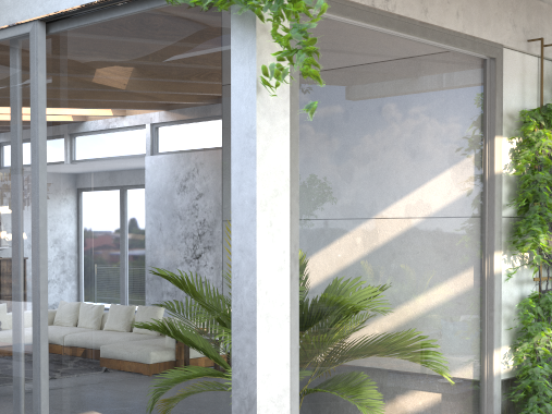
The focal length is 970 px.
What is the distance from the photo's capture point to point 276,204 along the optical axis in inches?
161

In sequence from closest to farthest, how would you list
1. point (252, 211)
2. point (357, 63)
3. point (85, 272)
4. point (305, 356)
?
point (252, 211)
point (305, 356)
point (357, 63)
point (85, 272)

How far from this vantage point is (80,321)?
16.4 feet

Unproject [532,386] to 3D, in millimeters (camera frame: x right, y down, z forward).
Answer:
(1489, 1037, 5530)

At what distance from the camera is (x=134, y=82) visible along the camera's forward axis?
4722mm

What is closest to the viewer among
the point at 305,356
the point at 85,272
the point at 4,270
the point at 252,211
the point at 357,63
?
the point at 252,211

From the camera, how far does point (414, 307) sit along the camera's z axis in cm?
493

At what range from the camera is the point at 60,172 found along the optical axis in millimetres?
5134

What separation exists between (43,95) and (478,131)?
7.79ft

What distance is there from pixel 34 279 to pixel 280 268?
166 centimetres

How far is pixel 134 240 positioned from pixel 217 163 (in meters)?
0.68

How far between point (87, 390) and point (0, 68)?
1846mm

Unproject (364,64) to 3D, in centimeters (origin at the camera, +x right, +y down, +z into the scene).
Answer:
(42, -68, 466)

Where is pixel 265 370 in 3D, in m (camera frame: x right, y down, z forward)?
(-0.05, 0.69, 4.03)

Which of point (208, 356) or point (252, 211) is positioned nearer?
point (252, 211)

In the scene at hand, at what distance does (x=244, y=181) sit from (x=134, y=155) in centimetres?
87

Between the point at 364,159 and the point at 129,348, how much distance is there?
1470 millimetres

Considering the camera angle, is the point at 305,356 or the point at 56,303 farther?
the point at 56,303

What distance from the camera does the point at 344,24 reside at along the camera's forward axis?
4552mm

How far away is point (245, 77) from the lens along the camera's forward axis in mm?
4072

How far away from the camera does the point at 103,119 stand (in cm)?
488

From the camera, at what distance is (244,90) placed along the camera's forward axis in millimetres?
4074

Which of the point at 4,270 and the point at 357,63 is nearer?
the point at 357,63
